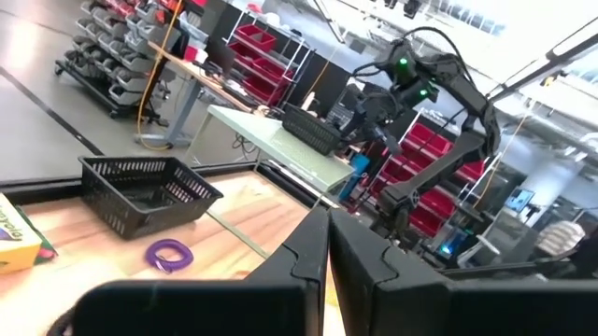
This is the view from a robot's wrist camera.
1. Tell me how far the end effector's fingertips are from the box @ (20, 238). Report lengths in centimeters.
27.9
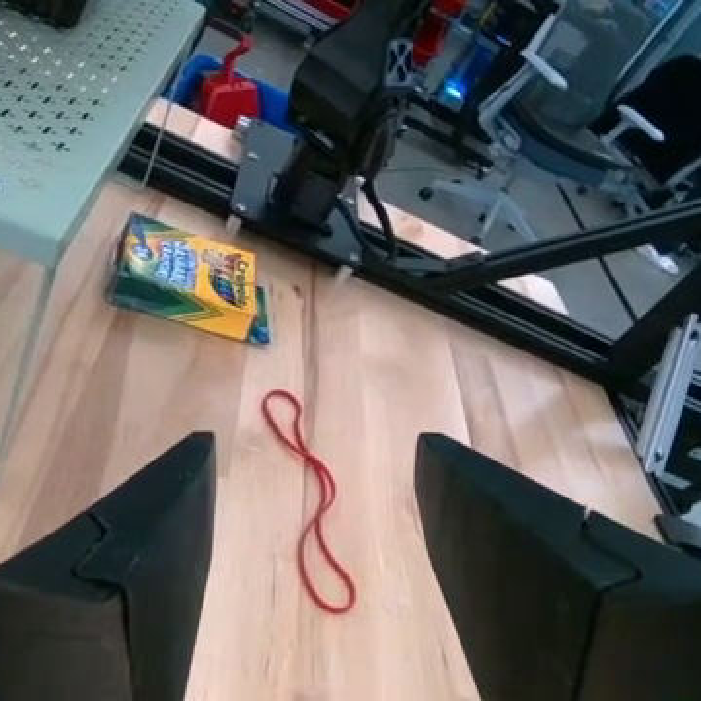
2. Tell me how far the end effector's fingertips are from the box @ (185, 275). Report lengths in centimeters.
33.9
